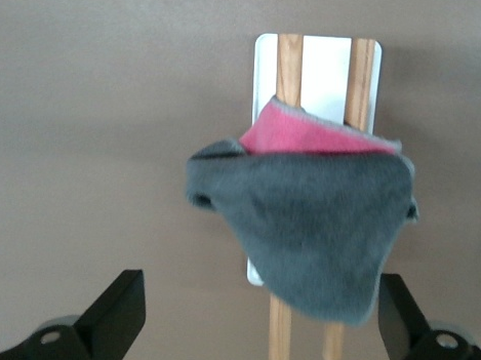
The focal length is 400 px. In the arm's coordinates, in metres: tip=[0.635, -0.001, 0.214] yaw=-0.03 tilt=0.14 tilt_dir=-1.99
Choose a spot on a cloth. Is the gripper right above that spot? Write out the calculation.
Cloth: pixel (318, 214)
Where the gripper would land: (276, 227)
Gap right in the image ≈ 0.024 m
Gap up in the image ≈ 0.007 m
Image right, in the arm's axes = (cos(yaw), sin(yaw)) = (cos(-0.03), sin(-0.03)) = (1.000, -0.030)
Image up, in the arm's axes = (-sin(yaw), cos(yaw)) = (0.030, 1.000)
Move = gap right × image right + gap up × image up = 0.024 × (1.000, -0.030) + 0.007 × (0.030, 1.000) = (0.024, 0.006) m
Goal = tip + move = (0.635, -0.001) + (0.024, 0.006) = (0.659, 0.005) m
Distance to move = √(0.024² + 0.006²) = 0.025 m
Lined up (within 0.02 m)? 0.025 ≥ 0.02, so no
